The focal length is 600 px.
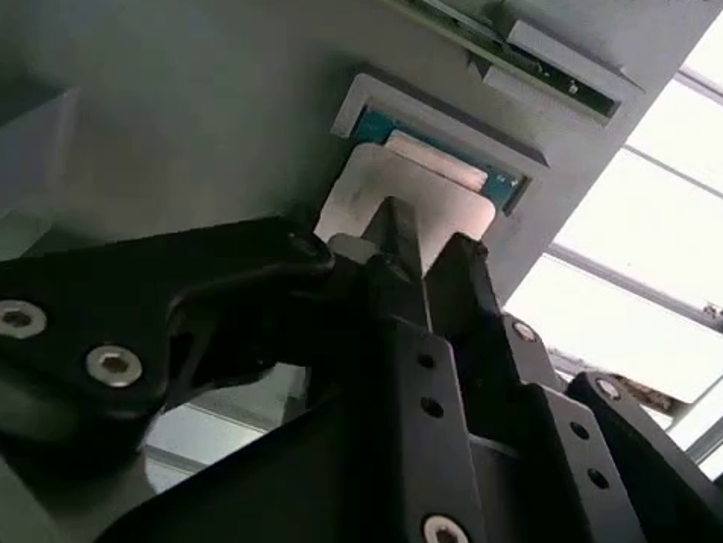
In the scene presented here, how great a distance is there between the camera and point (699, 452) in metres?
0.234

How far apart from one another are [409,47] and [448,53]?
0.034 feet

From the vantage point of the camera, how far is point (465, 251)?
14.8 centimetres

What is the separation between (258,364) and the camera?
4.34 inches

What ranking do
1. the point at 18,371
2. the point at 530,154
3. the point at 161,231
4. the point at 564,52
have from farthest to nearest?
the point at 161,231 → the point at 530,154 → the point at 564,52 → the point at 18,371

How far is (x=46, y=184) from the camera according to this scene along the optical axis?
0.587 feet

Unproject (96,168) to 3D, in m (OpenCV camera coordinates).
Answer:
(-0.078, -0.030, 0.180)

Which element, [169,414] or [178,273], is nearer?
[178,273]

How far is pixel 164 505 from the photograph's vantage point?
63mm

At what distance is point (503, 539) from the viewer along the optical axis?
0.076 meters

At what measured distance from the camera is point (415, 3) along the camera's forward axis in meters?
0.134

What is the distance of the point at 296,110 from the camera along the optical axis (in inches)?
6.58

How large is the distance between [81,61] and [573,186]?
14.1 cm

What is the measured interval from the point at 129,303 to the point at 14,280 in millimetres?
14

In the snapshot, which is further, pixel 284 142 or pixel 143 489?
pixel 284 142

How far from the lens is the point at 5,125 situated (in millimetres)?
144

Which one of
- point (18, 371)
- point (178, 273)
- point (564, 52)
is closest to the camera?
point (18, 371)

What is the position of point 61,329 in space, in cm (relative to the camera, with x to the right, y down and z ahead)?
(-3.6, 0.7, 7.3)

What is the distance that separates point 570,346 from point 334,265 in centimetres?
12.6

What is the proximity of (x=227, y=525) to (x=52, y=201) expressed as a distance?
0.155 meters

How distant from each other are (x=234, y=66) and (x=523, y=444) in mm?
122

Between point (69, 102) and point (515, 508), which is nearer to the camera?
point (515, 508)

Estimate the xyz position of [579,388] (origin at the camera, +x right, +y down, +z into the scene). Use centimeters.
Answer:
(4.3, 2.3, 11.7)
